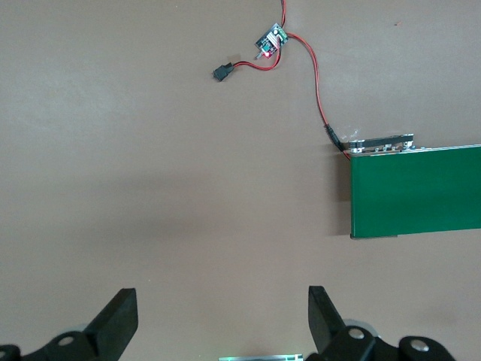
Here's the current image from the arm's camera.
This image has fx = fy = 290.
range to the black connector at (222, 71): 0.525 m
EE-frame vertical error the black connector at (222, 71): up by 0.233 m
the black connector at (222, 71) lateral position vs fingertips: left by 0.027 m
